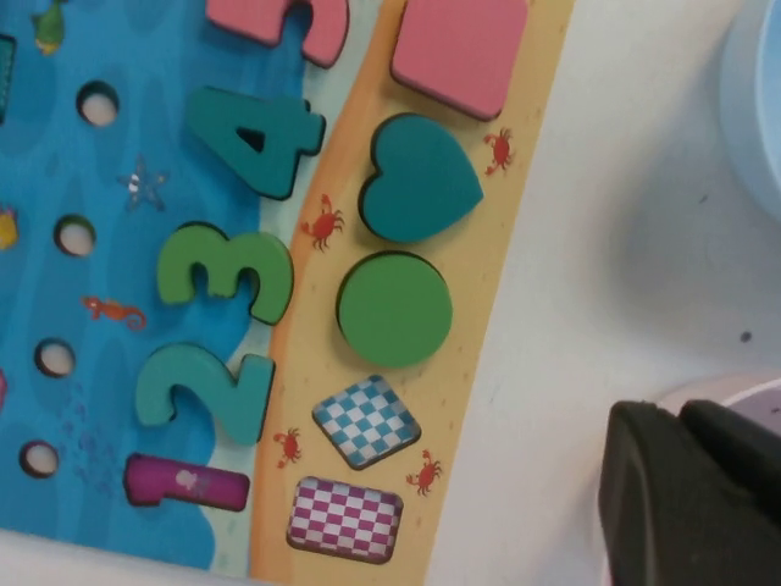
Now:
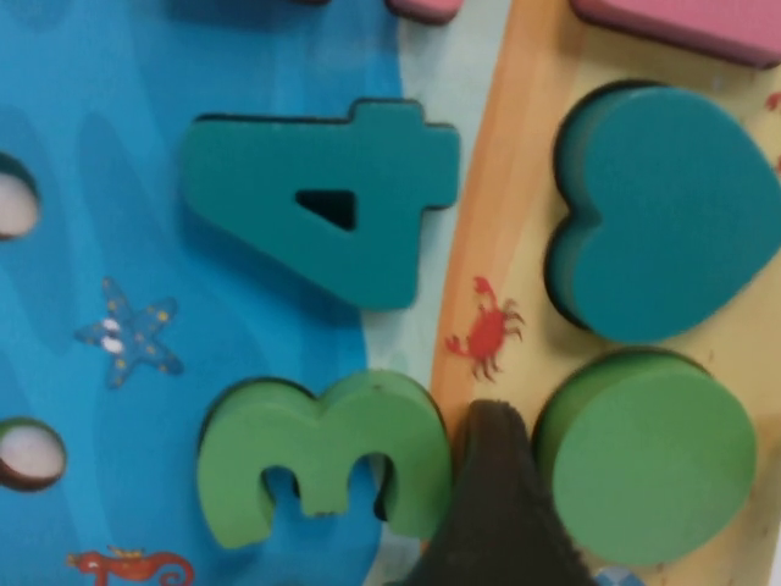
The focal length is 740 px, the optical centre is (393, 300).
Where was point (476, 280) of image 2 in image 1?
[322, 195]
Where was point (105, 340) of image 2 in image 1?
[130, 184]
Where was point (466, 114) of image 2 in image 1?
[331, 113]
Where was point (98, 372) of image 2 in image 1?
[122, 201]
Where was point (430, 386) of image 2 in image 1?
[289, 247]
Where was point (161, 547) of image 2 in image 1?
[131, 304]
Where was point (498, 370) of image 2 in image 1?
[326, 246]
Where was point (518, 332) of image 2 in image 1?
[340, 228]
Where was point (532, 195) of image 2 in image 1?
[357, 160]
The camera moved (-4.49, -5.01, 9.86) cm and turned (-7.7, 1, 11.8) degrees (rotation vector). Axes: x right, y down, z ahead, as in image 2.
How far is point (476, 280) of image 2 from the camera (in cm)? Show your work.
In image 1: (322, 195)
Lens distortion: small
Without the rotation = (322, 195) rotated by (7.7, -1, -11.8) degrees = (276, 110)
Shift in x = 276 − 476 = -200 px
Pixels from centre = 276 − 393 = -117 px
Depth = (focal length × move right − pixels from centre × move ahead) / shift = (740 × (-4.49) − (-117) × 9.86) / (-200) = (-3322.6 − (-1153.62)) / (-200) = -2168.98 / (-200) = 10.8 cm
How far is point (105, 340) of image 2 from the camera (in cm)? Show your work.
In image 1: (130, 184)
Lens distortion: small
Without the rotation = (130, 184) rotated by (7.7, -1, -11.8) degrees = (79, 139)
Shift in y = 139 − 340 = -201 px
Pixels from centre = 139 − 300 = -161 px
Depth = (focal length × move down − pixels from centre × move ahead) / shift = (740 × (-5.01) − (-161) × 9.86) / (-201) = (-3707.4 − (-1587.46)) / (-201) = -2119.94 / (-201) = 10.5 cm
